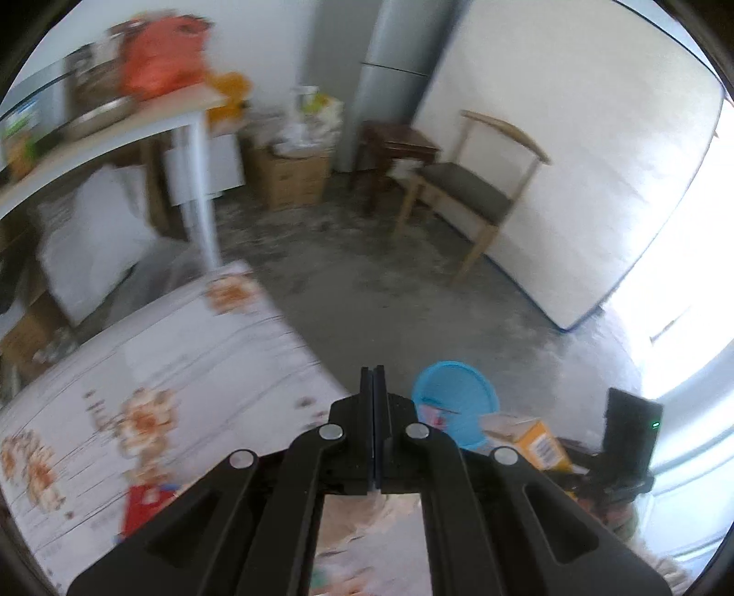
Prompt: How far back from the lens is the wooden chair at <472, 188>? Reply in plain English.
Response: From the lens, the wooden chair at <472, 188> is about 105.9 cm away.

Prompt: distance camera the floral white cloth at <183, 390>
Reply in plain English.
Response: The camera depth at the floral white cloth at <183, 390> is 31.0 cm.

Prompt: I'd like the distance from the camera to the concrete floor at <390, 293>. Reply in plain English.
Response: Relative to the camera, the concrete floor at <390, 293> sits at a depth of 115.6 cm.

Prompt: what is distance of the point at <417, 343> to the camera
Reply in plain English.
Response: From the lens, the point at <417, 343> is about 104.4 cm away.

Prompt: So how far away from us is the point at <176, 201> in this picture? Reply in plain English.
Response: The point at <176, 201> sits 109.3 cm from the camera.

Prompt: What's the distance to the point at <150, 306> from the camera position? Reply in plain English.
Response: The camera is separated from the point at <150, 306> by 36.8 cm.

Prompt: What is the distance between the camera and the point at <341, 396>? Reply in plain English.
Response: The depth of the point at <341, 396> is 39.0 cm.

